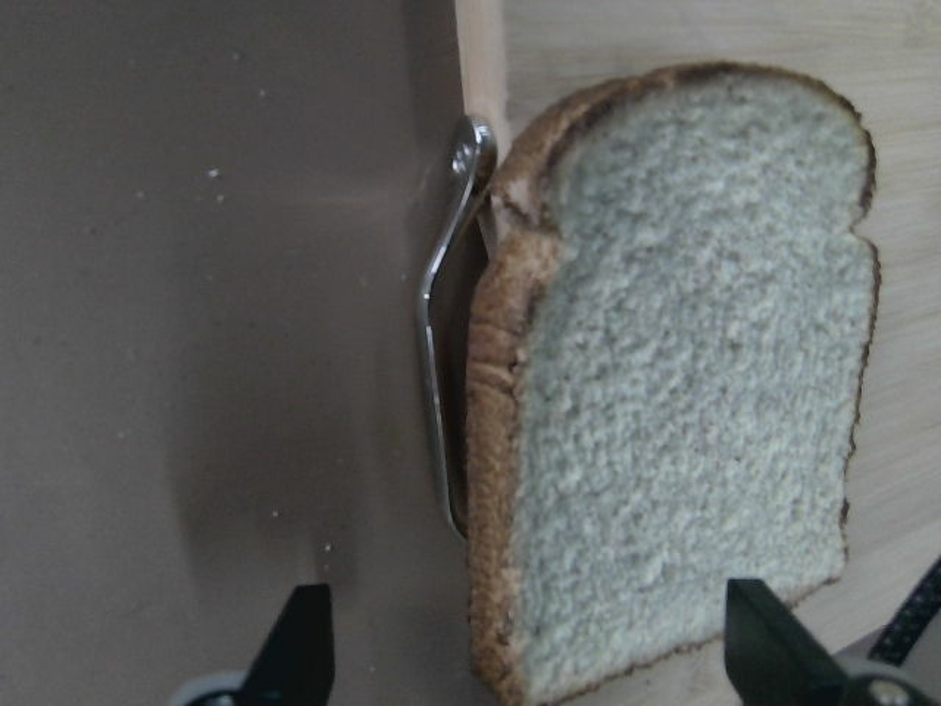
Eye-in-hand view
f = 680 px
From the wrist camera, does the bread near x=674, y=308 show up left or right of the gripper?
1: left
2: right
2
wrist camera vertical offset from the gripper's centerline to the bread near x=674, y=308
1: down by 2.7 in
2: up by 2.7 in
2
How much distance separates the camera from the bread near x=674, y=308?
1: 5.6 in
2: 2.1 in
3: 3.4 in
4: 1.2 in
1
